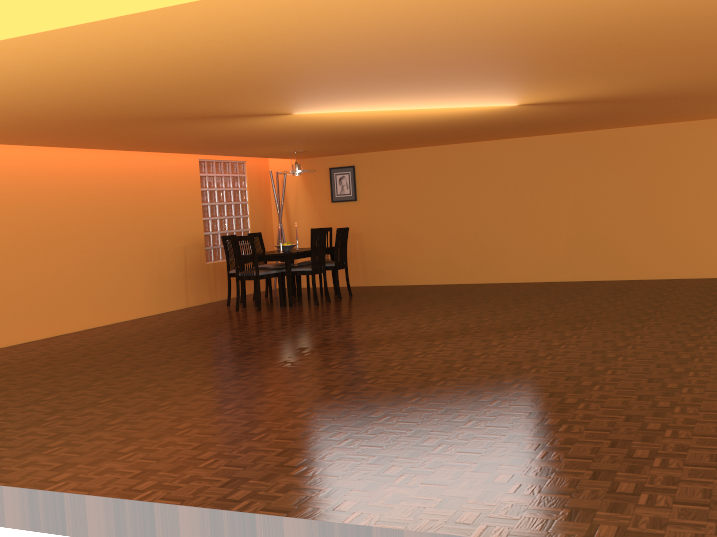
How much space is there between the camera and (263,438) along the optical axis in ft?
13.0

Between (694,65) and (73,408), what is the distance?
4.11 metres

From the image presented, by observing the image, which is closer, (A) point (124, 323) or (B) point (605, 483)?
(B) point (605, 483)

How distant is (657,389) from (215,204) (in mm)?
7137

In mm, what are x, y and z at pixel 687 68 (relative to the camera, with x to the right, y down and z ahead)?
(1991, -1215, 5457)

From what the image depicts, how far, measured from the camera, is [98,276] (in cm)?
874

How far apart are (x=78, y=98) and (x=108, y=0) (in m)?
1.96

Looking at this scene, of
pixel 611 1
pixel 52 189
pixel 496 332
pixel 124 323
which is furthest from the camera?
pixel 124 323

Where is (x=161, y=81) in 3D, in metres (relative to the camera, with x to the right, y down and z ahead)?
(-1.01, -0.96, 4.49)

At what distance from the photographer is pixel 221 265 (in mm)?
10793

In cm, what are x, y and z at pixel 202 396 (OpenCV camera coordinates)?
(-88, 72, 497)

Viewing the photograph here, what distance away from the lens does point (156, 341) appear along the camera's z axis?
24.2 ft

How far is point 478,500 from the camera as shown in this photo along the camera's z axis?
2986 mm

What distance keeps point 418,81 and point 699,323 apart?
297cm

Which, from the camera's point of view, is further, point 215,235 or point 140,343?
point 215,235

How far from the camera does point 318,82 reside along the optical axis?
4.93m

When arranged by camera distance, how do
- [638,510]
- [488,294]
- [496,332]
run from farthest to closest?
[488,294] > [496,332] > [638,510]

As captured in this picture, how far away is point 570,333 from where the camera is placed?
6492 mm

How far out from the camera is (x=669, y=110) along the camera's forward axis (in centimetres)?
827

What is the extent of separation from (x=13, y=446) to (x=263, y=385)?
1.55m

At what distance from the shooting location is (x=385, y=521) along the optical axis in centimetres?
283

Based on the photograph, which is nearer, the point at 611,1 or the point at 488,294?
the point at 611,1

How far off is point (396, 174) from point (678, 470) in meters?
8.25
